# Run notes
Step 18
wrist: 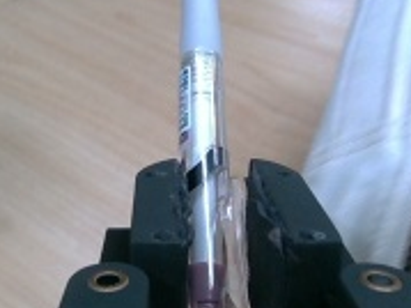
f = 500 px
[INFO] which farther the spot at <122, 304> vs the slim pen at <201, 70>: the slim pen at <201, 70>
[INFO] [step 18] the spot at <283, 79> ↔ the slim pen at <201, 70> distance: 219 mm
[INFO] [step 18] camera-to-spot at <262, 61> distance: 344 mm
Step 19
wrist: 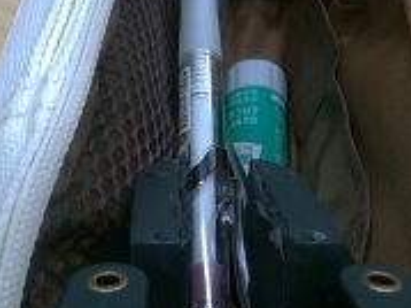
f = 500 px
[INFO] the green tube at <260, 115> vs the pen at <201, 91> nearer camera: the pen
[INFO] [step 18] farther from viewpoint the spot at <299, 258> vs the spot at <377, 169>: the spot at <377, 169>
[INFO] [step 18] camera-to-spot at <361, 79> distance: 156 mm
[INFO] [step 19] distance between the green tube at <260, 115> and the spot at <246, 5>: 76 mm
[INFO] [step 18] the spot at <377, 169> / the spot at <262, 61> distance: 232 mm
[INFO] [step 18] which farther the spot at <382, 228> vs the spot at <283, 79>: the spot at <283, 79>
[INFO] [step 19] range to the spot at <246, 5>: 234 mm
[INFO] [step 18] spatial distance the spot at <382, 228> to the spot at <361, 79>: 58 mm
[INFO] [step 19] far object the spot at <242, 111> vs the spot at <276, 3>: the spot at <276, 3>
